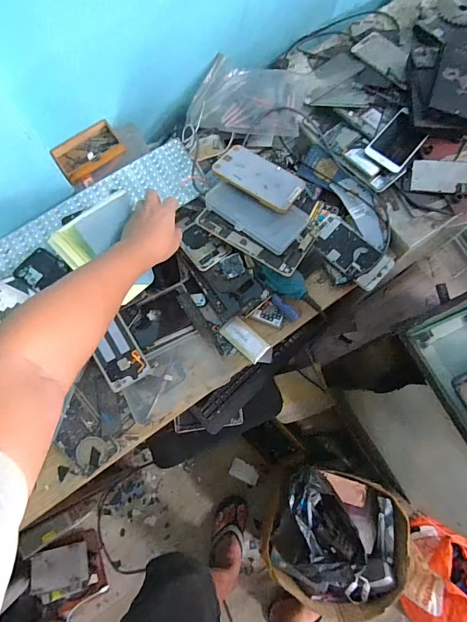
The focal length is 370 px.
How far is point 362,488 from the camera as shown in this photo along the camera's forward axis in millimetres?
1112

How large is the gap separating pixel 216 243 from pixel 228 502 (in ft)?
3.100

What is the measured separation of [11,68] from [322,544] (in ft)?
3.952

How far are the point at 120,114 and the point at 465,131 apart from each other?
0.639 metres

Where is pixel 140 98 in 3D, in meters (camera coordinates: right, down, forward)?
(-0.178, -0.405, 0.703)

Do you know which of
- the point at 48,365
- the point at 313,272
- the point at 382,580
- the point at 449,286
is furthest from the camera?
the point at 449,286

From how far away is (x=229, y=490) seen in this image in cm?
124.8

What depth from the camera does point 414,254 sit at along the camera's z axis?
4.847 ft

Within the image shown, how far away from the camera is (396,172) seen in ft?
2.215

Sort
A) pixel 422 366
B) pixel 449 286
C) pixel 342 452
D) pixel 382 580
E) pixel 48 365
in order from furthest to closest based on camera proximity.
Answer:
pixel 449 286
pixel 342 452
pixel 382 580
pixel 422 366
pixel 48 365

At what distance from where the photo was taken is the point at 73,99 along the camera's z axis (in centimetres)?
62.5

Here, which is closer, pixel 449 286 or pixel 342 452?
pixel 342 452

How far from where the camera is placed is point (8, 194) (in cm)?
64.6

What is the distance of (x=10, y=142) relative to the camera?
58.5cm

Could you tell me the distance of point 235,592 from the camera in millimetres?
1195

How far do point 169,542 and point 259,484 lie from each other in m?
0.357

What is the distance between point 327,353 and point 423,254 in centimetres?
57.4

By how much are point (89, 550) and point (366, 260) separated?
48.90 inches

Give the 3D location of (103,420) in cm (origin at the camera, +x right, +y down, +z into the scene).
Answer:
(-22.1, 18.6, 62.9)

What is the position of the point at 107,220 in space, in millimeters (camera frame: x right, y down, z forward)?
(-197, -141, 578)

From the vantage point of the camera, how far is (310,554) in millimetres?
962

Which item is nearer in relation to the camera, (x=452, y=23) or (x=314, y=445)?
(x=452, y=23)

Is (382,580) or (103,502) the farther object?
(103,502)
